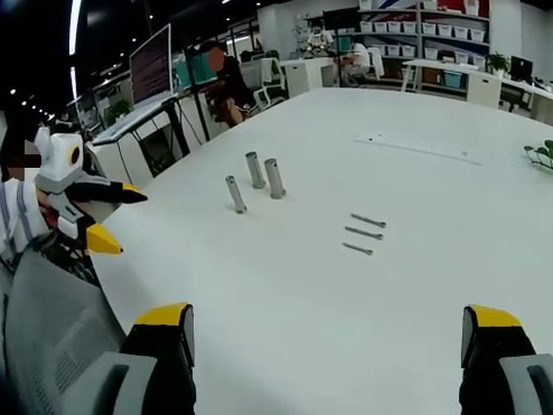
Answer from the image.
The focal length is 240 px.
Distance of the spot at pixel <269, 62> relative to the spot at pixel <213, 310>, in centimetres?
361.8 centimetres
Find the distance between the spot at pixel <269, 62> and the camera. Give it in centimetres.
306.6 centimetres
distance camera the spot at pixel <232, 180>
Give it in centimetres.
36.3 centimetres
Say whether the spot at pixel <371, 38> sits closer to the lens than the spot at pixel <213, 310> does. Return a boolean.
false
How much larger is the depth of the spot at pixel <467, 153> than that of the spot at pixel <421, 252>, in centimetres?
13.8 centimetres
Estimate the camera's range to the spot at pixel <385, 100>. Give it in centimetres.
76.1 centimetres
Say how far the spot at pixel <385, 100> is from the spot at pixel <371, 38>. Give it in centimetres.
486.2 centimetres
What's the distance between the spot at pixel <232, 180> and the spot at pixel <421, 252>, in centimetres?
28.5 centimetres
